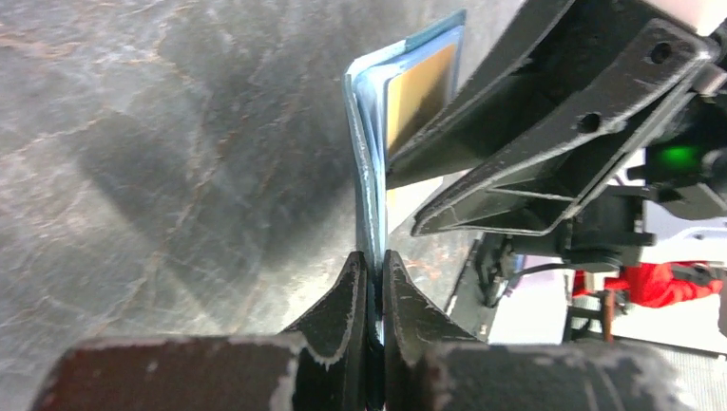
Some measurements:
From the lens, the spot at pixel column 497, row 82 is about 18 cm away.
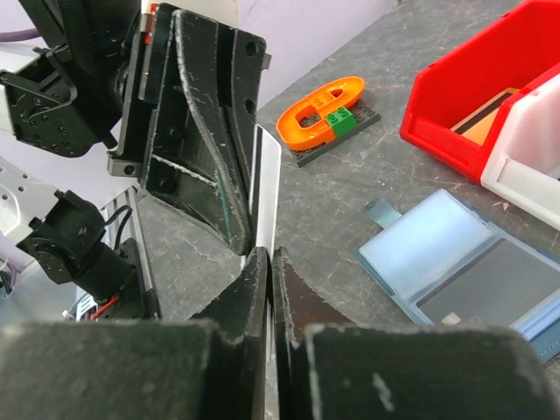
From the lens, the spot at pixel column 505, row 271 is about 27 cm away.
